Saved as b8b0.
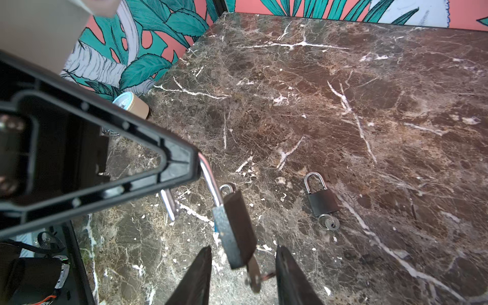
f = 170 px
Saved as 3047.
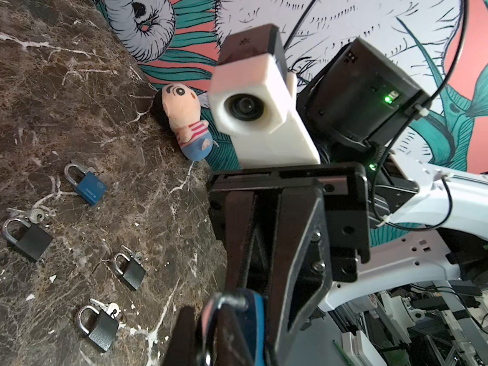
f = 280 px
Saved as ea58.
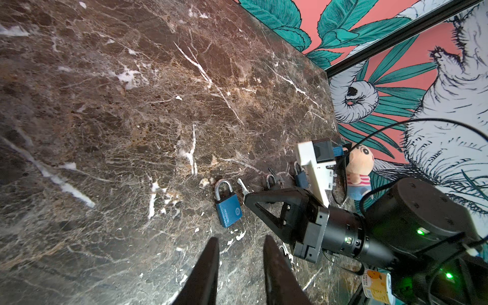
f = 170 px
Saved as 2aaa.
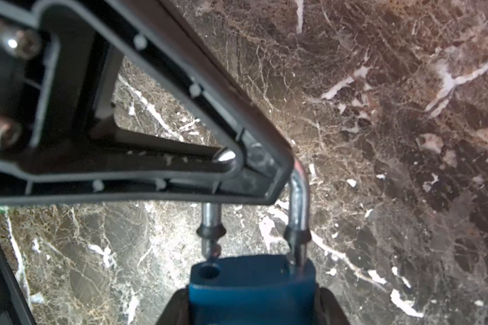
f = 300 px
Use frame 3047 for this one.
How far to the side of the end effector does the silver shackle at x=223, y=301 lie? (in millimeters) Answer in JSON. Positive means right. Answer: {"right_mm": 7}
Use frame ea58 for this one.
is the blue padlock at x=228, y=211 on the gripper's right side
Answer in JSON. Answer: {"result": false}
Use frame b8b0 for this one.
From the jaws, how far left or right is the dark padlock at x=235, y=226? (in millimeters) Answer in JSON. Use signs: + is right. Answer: {"right_mm": -2}
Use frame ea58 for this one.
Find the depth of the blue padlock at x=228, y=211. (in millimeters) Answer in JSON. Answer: {"result_mm": 252}
